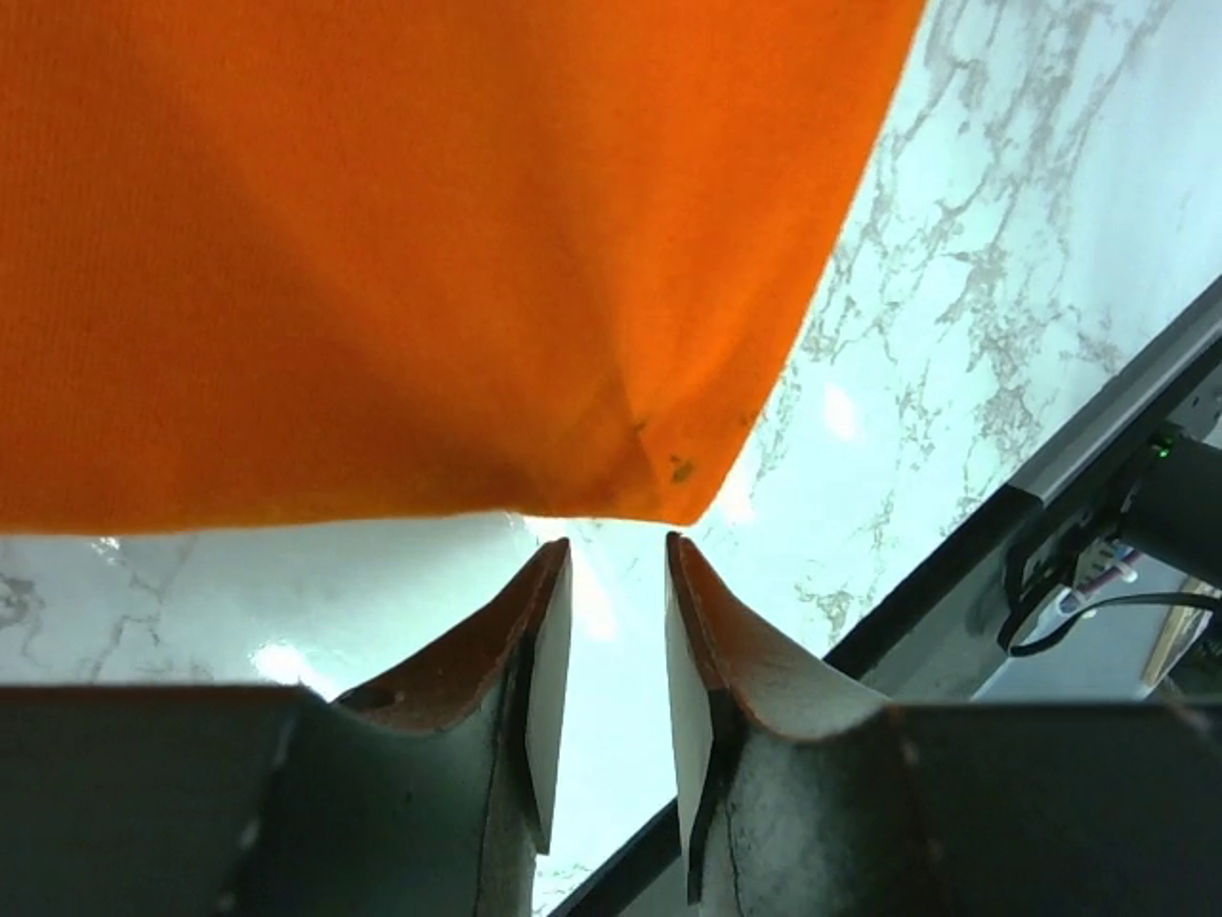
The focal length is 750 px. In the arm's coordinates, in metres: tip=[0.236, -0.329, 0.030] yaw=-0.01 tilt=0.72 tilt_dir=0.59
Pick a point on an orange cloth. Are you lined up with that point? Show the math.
Orange cloth: at (346, 258)
Where the gripper would land if lowered straight down: (562, 513)
Offset right in the image: about -0.038 m
Offset up in the image: about 0.062 m
Image right, in the arm's axes = (cos(yaw), sin(yaw)) = (cos(-0.01), sin(-0.01)) = (1.000, -0.010)
Image up, in the arm's axes = (-sin(yaw), cos(yaw)) = (0.010, 1.000)
Move = offset right * image right + offset up * image up = -0.038 * (1.000, -0.010) + 0.062 * (0.010, 1.000) = (-0.037, 0.062) m
New position = tip + move = (0.236, -0.329) + (-0.037, 0.062) = (0.199, -0.267) m
Length of the move = sqrt((-0.037)^2 + 0.062^2) = 0.072 m
Lined up (within 0.02 m)? 0.072 >= 0.02, so no
